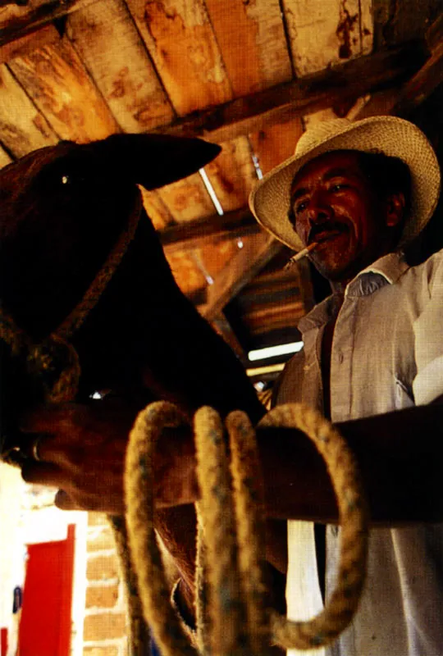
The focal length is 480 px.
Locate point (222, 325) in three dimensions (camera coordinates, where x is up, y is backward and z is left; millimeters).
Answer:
(18, -3008, -8)

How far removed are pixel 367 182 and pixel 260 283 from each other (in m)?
1.60

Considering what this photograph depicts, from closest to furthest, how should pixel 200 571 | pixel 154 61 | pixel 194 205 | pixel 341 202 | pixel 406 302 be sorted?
pixel 200 571 → pixel 406 302 → pixel 341 202 → pixel 154 61 → pixel 194 205

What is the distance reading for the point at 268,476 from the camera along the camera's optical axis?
584mm

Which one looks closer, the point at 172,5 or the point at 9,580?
the point at 172,5

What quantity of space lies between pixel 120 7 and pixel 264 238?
116 centimetres

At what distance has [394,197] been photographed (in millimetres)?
1570

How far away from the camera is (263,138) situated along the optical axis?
212 cm

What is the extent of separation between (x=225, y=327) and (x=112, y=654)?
6.13 ft

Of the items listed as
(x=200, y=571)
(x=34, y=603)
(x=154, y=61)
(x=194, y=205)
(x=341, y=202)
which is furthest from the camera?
(x=34, y=603)

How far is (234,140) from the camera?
212cm

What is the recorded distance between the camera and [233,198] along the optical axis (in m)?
2.40

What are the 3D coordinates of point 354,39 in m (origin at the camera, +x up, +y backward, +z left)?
(1.05, -1.73, -0.48)

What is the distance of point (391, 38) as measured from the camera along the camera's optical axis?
1.74 m

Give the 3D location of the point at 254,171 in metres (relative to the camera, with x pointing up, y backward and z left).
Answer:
(0.74, -2.27, -0.16)

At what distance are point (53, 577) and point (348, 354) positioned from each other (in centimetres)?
277

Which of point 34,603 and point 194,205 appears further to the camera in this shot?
point 34,603

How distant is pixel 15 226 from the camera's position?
33.0 inches

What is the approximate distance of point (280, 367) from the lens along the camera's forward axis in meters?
3.46

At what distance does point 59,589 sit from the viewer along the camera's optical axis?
2.99 metres

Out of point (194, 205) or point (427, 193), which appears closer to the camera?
point (427, 193)

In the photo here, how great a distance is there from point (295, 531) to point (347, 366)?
38cm

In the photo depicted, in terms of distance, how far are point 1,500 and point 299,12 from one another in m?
3.30
